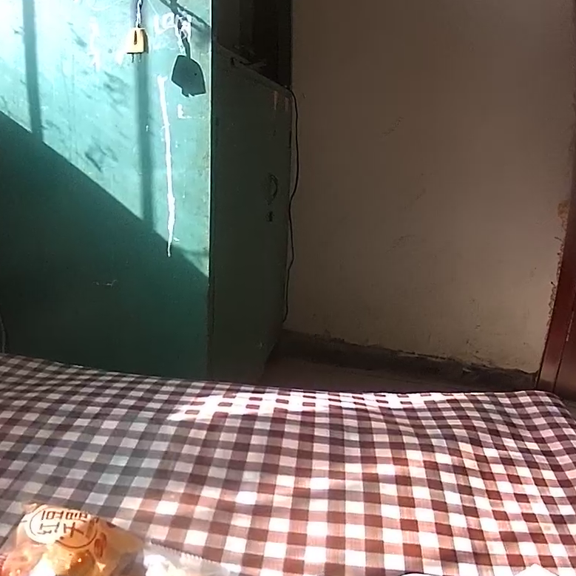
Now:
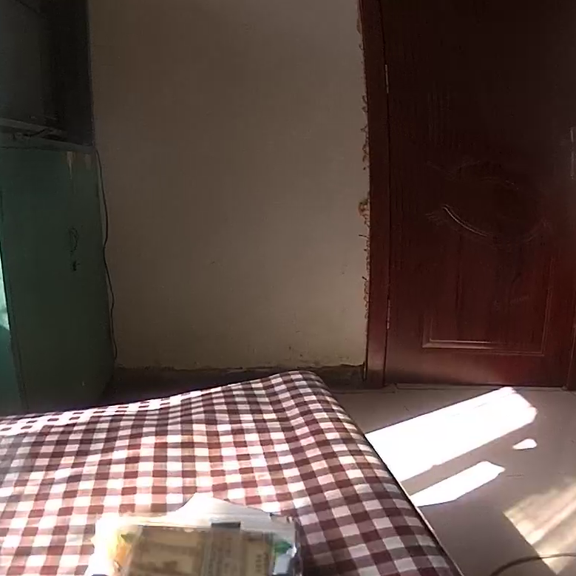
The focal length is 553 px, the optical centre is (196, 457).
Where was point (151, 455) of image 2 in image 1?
[423, 478]
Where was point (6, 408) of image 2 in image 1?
[187, 364]
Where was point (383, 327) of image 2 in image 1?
[562, 338]
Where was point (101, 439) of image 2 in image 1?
[355, 442]
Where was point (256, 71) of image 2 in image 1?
[469, 44]
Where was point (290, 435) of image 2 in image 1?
[562, 478]
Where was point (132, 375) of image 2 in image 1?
[298, 340]
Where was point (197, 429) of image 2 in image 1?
[464, 450]
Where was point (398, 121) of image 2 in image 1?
out of view
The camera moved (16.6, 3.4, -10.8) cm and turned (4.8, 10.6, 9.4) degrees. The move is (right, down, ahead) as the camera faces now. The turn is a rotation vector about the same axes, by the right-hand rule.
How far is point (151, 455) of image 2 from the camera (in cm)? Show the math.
Match in image 1: (423, 478)
Lens distortion: too large to triangulate
Estimated depth ≈ 60.1 cm
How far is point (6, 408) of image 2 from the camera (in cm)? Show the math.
Match in image 1: (187, 364)
Lens distortion: too large to triangulate
Estimated depth ≈ 104.9 cm
